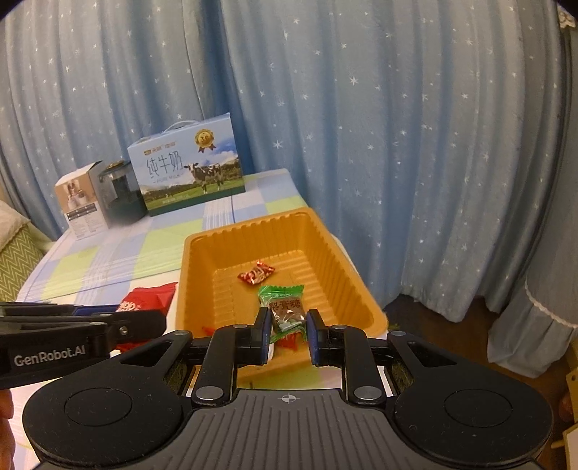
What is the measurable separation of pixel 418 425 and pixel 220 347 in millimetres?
61

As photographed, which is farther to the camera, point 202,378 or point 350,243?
point 350,243

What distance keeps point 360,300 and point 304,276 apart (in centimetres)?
14.4

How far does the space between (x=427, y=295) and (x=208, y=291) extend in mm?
1110

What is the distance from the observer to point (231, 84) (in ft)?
2.44

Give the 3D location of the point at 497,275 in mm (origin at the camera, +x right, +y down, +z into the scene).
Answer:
(1009, 122, 1015)

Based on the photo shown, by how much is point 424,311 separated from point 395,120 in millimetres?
910

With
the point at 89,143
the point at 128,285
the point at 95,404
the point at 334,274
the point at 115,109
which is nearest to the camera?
the point at 95,404

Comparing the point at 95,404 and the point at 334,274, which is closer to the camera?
the point at 95,404

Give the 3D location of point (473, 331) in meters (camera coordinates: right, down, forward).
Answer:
(0.903, 0.394, 1.056)

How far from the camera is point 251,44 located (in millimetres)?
623

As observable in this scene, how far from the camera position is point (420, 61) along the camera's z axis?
0.62 m

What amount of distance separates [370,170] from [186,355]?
2.807ft

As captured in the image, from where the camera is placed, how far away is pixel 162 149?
0.60 meters

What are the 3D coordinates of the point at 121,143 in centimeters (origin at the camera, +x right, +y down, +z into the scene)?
(-63.8, -41.0, 84.7)

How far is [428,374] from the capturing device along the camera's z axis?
0.198 feet

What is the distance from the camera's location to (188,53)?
603 mm

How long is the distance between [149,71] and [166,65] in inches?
7.55

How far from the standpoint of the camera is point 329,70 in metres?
0.67

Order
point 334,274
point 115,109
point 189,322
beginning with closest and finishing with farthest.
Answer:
point 189,322, point 334,274, point 115,109

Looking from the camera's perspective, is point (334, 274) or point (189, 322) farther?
point (334, 274)

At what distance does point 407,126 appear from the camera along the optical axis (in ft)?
2.50

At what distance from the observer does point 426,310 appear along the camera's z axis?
3.945ft
